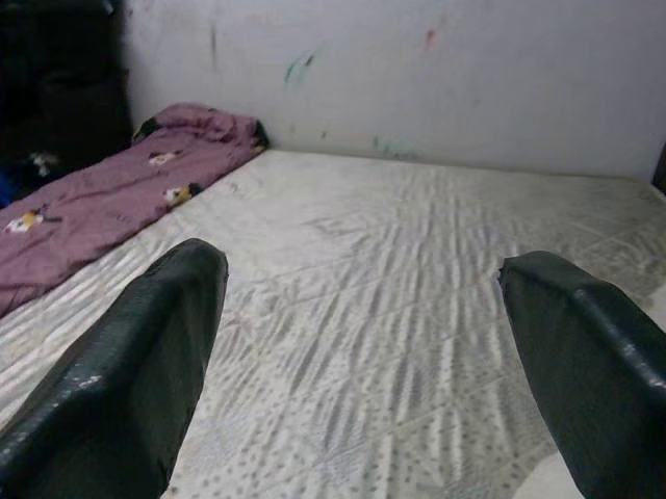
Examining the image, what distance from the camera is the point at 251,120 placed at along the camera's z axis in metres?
1.44

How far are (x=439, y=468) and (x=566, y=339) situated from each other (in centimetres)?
47.7

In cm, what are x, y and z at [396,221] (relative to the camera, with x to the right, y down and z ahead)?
(15.6, -5.5, 102.0)

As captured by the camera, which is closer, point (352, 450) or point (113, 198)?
point (352, 450)

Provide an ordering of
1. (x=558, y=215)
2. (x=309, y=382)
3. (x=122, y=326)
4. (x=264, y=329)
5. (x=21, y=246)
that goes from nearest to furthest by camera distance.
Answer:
(x=122, y=326), (x=309, y=382), (x=264, y=329), (x=21, y=246), (x=558, y=215)

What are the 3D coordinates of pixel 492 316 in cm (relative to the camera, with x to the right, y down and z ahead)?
(27.3, 12.2, 72.0)

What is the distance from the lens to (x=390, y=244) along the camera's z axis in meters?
0.92

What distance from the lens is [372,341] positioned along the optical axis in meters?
0.66

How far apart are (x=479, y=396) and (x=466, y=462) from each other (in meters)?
0.10

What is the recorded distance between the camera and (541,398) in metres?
0.09

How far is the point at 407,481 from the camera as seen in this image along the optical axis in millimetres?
467

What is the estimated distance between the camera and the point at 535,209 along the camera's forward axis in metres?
1.09

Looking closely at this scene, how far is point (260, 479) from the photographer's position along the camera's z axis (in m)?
0.47

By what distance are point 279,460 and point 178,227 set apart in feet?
2.20

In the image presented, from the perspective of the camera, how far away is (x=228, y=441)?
0.51 meters

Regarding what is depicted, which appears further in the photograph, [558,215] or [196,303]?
[558,215]

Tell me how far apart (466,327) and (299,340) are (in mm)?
273

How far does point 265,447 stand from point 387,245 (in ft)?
1.72

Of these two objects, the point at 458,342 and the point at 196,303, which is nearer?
the point at 196,303

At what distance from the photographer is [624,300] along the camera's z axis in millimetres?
71

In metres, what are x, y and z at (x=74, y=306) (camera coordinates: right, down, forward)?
(-0.458, 0.109, 0.756)

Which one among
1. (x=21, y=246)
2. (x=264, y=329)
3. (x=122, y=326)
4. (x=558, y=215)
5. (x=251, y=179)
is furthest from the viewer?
(x=251, y=179)

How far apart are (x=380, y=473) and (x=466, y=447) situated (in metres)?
0.11
